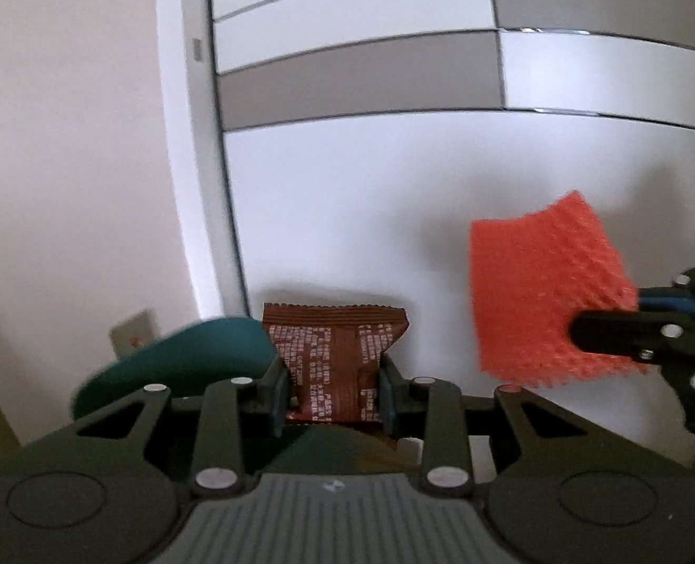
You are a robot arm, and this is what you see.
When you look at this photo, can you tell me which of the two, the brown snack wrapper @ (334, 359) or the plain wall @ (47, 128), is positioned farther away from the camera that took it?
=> The plain wall.
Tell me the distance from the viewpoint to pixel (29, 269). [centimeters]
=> 44.5 cm.
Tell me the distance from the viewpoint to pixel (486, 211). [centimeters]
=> 48.0 cm.
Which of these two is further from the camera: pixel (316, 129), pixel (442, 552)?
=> Pixel (316, 129).
